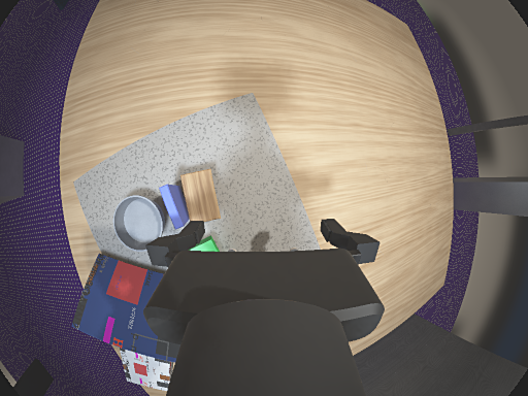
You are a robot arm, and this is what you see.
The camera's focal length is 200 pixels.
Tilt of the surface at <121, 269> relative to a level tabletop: 51 deg
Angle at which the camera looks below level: 75 deg
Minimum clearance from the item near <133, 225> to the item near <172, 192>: 1.9 cm
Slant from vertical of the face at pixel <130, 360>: 90 deg
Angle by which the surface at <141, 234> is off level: 0 deg
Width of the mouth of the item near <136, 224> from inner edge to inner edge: 5.8 cm
